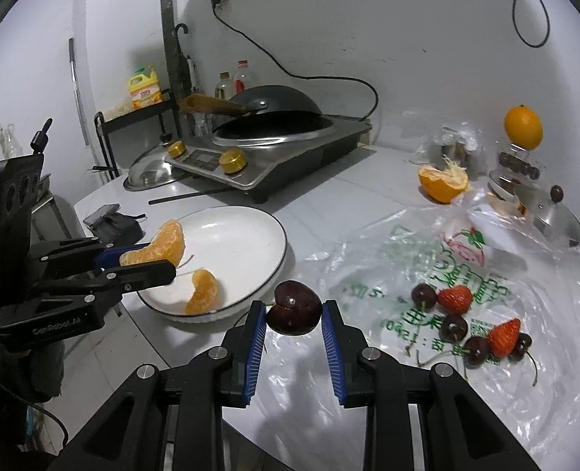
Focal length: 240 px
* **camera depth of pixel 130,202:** 0.484m.
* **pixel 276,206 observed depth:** 0.392m.
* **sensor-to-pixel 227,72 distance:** 0.738m.
